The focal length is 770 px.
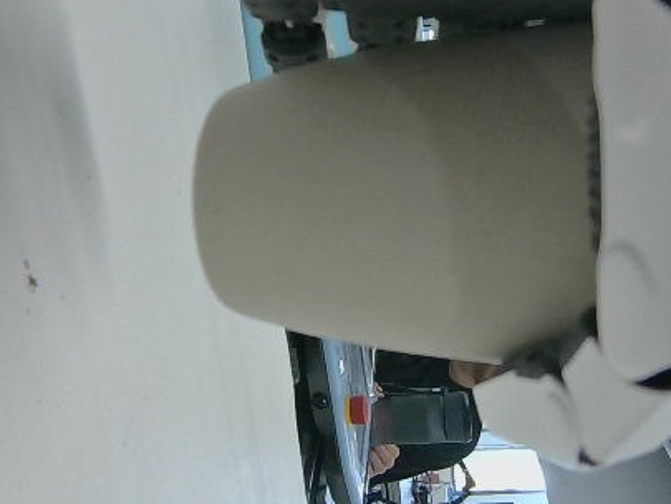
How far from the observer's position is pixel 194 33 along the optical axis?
40.7 cm

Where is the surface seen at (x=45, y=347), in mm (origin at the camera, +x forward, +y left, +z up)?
(246, 90, -29)

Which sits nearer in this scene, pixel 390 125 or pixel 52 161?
pixel 390 125

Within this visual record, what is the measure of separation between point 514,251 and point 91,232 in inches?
7.92

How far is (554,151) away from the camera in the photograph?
111 millimetres

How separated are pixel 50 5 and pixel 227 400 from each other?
24.5 centimetres

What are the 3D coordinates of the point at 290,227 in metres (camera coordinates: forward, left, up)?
(0.137, 0.008, 0.004)

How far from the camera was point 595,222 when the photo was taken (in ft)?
0.301

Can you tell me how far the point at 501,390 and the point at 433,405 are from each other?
3.351ft

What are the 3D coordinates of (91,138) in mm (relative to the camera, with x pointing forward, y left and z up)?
(283, 88, 42)

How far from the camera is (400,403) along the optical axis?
1122 millimetres

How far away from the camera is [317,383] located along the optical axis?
0.737 meters

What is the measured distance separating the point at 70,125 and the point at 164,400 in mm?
133

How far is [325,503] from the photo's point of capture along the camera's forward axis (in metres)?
0.786

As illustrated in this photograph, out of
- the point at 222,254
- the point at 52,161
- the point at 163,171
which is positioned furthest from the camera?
the point at 163,171

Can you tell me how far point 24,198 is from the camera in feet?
0.779

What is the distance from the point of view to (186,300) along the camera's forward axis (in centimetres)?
37.5

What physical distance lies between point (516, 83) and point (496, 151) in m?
0.012

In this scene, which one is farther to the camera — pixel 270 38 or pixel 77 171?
pixel 77 171

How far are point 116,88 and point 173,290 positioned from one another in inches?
3.87

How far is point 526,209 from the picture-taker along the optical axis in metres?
0.113

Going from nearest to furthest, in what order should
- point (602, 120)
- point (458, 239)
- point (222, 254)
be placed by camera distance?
point (602, 120), point (458, 239), point (222, 254)

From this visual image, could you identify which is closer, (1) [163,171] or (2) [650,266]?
(2) [650,266]
